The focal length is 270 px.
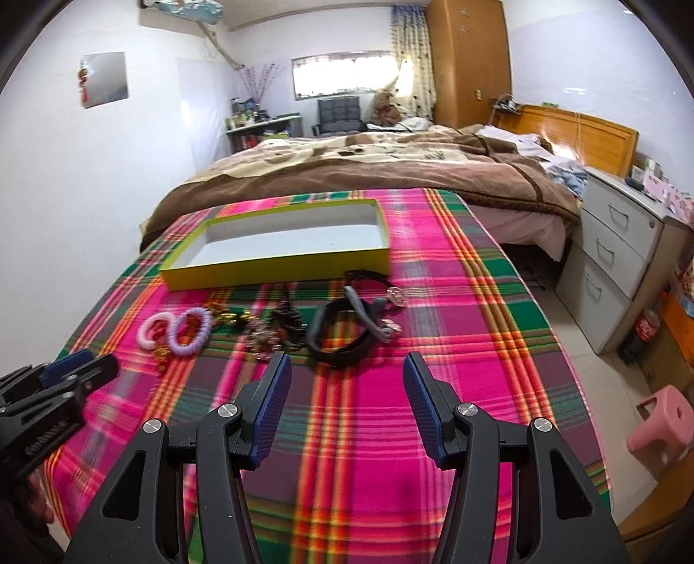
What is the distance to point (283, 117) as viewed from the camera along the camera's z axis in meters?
2.314

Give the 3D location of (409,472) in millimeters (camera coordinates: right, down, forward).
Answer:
(37, 105, 125)

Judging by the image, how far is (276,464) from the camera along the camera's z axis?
13.5cm

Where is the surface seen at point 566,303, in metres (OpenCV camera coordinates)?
(0.931, 0.052, 0.835)

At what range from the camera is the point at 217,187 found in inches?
33.43

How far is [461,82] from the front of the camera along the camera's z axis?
1544 mm

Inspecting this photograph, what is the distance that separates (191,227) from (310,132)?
270.5 centimetres

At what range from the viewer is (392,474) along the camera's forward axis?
4.97 inches

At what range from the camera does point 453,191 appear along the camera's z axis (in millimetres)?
733

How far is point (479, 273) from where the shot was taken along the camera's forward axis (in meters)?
0.265

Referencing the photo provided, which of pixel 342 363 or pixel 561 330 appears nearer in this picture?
pixel 342 363

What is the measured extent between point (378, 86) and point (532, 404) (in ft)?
10.350

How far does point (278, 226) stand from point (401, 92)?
282.2 centimetres

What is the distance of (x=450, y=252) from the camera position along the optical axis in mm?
304

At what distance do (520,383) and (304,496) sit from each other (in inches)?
6.54

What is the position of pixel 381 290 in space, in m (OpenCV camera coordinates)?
(0.036, -0.001, 0.259)

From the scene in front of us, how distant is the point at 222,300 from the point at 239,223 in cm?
17.4

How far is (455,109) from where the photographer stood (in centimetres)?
171.8

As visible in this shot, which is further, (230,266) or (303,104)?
(303,104)

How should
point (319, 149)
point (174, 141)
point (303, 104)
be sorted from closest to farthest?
point (319, 149) → point (174, 141) → point (303, 104)

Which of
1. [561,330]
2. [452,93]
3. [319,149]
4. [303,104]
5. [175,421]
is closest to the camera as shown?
[175,421]

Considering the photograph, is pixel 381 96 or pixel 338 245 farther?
pixel 381 96

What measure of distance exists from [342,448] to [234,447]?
0.098 m
